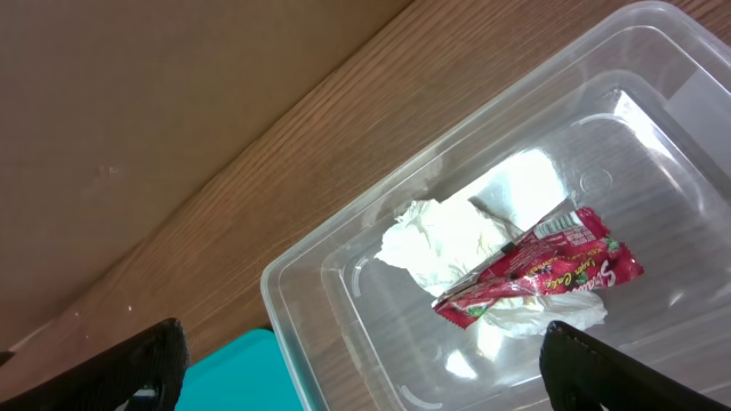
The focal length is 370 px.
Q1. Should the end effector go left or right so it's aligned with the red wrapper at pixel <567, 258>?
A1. Right.

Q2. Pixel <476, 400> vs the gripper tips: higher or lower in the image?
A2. Lower.

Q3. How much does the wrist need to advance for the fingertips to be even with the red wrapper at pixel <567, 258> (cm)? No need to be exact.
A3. 14 centimetres.

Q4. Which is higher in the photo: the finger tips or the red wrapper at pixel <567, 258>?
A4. The red wrapper at pixel <567, 258>.

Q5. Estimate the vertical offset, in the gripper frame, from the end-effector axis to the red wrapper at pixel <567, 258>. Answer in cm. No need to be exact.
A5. 7 centimetres down.

